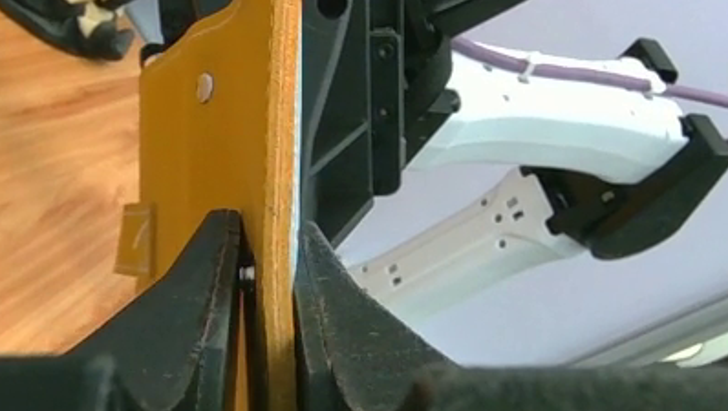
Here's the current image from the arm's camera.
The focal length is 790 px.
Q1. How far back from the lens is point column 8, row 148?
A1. 62.9 cm

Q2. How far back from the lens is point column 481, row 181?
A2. 93.4 cm

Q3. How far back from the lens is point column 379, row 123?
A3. 23.6 cm

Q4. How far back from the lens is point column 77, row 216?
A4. 66.1 cm

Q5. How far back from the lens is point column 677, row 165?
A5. 48.0 cm

